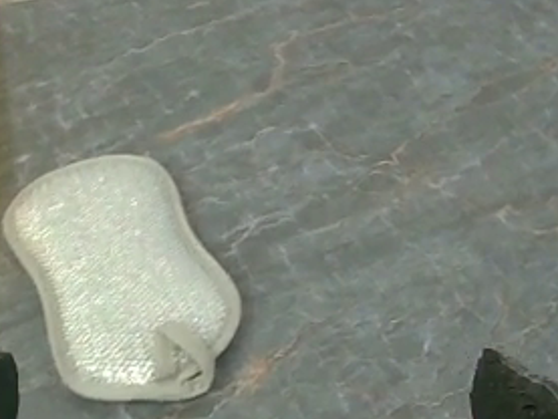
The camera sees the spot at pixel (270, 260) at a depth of 15.8 in.
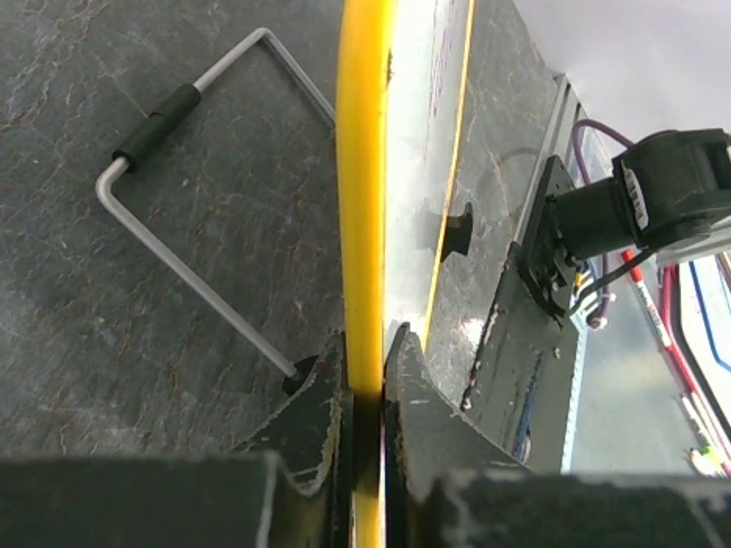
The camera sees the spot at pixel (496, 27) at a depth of 24.5 in.
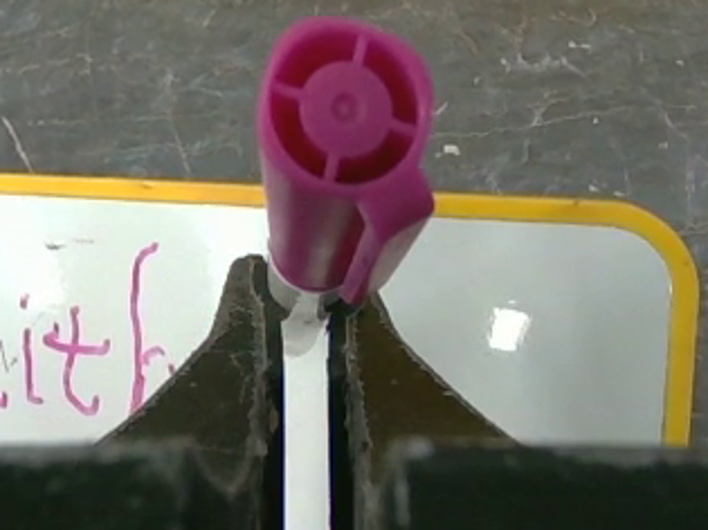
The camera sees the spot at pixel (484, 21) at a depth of 16.3 in.
